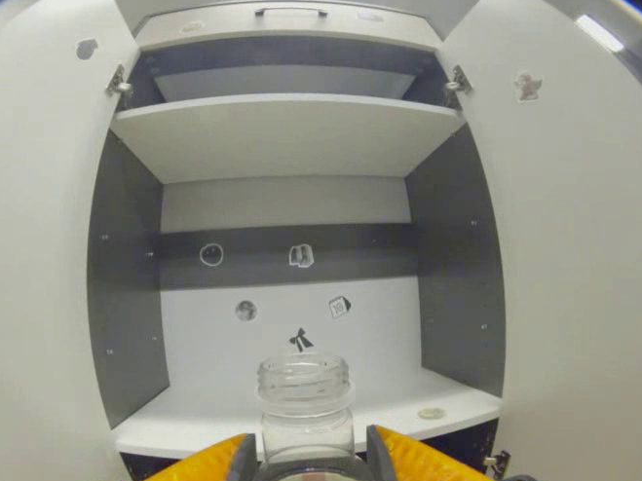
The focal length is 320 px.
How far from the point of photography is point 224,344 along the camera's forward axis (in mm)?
532

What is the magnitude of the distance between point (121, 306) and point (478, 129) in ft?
1.911

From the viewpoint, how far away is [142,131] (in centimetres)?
38.6

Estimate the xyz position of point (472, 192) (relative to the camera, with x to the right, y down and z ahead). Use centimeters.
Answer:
(22.7, -8.7, 42.7)

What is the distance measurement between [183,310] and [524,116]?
64.3 centimetres

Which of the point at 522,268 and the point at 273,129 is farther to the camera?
the point at 273,129

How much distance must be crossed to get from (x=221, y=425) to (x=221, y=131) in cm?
47.9

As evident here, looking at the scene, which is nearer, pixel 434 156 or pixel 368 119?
pixel 368 119

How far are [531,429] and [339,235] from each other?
0.507 meters

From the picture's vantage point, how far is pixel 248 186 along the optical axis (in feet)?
2.019

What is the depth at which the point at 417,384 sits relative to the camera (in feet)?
1.548

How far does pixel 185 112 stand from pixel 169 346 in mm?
467

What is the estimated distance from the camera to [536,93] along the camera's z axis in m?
0.249

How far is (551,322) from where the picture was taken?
25.3cm

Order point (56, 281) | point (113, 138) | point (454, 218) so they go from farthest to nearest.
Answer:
point (454, 218), point (113, 138), point (56, 281)

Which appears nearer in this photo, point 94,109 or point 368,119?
point 94,109

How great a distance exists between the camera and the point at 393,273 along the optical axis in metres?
0.620

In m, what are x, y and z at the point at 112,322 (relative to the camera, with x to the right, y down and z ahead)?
(-0.278, 0.117, 0.333)

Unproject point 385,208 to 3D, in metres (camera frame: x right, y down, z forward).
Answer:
(0.136, -0.078, 0.650)

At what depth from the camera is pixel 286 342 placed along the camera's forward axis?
21.73 inches

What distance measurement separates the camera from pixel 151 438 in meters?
0.253

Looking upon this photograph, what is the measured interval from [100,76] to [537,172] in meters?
0.525

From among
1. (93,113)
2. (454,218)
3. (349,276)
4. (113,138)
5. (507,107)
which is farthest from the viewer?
(349,276)
